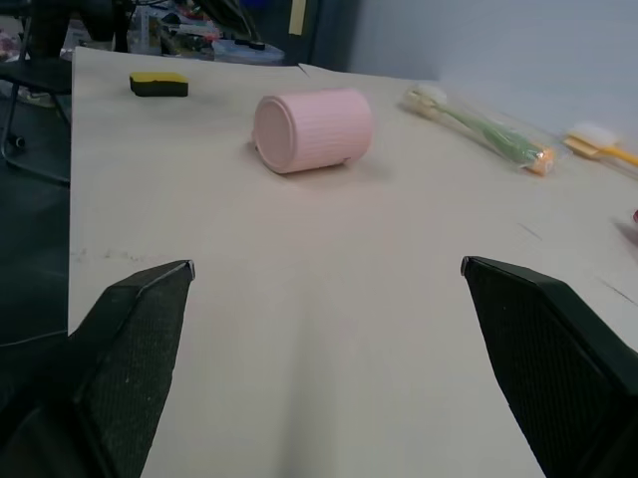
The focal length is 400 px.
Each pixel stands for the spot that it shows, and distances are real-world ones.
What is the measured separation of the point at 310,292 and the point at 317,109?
7.19 inches

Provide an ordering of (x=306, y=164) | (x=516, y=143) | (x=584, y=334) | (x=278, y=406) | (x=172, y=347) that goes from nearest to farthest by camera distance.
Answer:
(x=584, y=334)
(x=172, y=347)
(x=278, y=406)
(x=306, y=164)
(x=516, y=143)

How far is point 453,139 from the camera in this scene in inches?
22.35

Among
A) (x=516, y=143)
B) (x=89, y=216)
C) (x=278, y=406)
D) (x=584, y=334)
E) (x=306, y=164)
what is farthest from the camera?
(x=516, y=143)

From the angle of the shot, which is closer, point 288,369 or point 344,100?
point 288,369

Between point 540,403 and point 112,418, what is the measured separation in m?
0.071

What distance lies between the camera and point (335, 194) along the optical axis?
36.4cm

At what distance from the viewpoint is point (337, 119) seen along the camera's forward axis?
1.187 feet

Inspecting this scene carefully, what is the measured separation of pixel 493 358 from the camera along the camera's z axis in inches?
3.41

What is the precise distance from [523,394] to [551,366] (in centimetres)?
1.1

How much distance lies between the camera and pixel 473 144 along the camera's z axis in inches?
22.24

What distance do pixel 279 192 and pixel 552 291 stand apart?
291 millimetres

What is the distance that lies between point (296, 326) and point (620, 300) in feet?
0.875

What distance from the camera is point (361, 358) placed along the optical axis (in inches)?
8.36

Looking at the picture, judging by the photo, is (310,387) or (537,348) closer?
(537,348)

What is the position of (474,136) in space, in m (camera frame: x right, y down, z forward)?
(0.239, -0.149, 0.585)

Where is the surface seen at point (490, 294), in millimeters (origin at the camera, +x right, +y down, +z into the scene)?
(40, 13, 89)

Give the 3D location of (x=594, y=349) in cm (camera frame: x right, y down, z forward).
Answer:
(4.3, 1.7, 5.9)

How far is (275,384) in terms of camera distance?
7.50 inches

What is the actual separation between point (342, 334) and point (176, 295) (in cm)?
14.9

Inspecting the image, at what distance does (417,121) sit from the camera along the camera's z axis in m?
0.618

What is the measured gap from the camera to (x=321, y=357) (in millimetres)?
209

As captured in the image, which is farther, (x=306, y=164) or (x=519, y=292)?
(x=306, y=164)
